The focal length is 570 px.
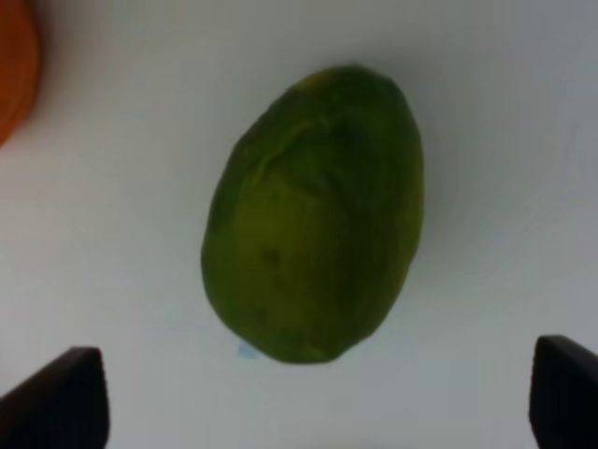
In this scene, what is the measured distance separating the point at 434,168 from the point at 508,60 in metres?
0.044

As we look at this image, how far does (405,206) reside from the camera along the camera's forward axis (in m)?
0.162

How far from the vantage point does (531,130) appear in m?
0.203

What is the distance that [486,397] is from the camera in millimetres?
222

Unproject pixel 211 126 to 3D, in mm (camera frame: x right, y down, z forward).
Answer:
(-33, -37, 211)

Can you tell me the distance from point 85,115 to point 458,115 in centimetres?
13.7

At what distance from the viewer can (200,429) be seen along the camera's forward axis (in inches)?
9.20

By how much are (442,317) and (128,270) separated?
0.123 meters

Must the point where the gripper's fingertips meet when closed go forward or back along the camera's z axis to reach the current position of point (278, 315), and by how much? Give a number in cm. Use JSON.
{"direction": "forward", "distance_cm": 2.5}

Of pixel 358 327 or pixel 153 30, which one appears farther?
pixel 153 30

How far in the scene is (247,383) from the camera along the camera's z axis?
229 millimetres

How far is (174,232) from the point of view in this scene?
21.9 centimetres

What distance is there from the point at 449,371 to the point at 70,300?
0.496ft

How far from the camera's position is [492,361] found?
0.219 meters

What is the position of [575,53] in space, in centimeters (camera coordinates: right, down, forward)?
(9.4, -5.9, 19.8)

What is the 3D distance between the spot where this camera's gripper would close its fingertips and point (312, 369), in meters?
0.109

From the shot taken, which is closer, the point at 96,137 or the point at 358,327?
the point at 358,327

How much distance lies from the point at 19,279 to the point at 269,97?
0.122 metres

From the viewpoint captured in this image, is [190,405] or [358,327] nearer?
[358,327]

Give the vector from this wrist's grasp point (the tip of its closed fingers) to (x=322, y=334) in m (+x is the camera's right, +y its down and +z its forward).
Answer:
(0.003, -0.002, 0.028)

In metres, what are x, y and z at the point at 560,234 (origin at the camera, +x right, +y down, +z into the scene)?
(0.094, 0.003, 0.209)

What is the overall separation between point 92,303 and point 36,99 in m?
0.080

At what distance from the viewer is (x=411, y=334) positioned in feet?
0.721

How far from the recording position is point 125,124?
8.39 inches

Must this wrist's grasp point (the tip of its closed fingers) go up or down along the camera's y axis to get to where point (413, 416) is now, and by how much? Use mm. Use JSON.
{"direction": "down", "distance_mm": 45}
